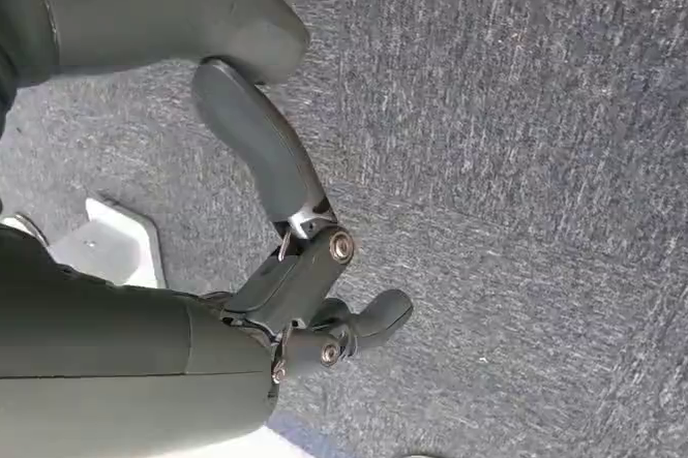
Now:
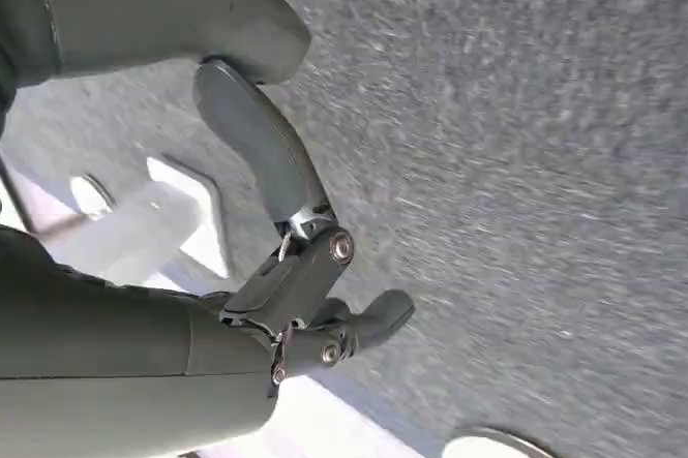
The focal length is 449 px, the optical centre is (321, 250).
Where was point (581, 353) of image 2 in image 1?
[496, 376]
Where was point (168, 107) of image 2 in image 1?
[107, 148]
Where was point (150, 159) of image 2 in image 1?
[88, 199]
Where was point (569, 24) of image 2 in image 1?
[464, 90]
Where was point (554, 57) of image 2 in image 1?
[454, 116]
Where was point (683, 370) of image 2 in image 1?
[579, 387]
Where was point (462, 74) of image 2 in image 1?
[380, 128]
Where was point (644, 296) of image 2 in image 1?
[541, 322]
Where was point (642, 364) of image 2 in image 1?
[547, 384]
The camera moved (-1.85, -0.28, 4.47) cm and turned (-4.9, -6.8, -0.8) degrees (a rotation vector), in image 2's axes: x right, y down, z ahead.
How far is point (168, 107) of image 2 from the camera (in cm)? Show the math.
Match in image 1: (107, 148)
Lens distortion: small
With the camera's turn undone = (107, 148) rotated by (4.9, 6.8, 0.8) degrees = (167, 110)
Parallax in y = 110 - 107 = 3 px, too small to triangulate
Depth ~ 114.2 cm
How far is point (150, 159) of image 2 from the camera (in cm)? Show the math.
Match in image 1: (88, 199)
Lens distortion: small
With the camera's turn undone = (88, 199) rotated by (4.9, 6.8, 0.8) degrees = (150, 161)
Parallax in y = 161 - 159 = 2 px, too small to triangulate
Depth ~ 128.6 cm
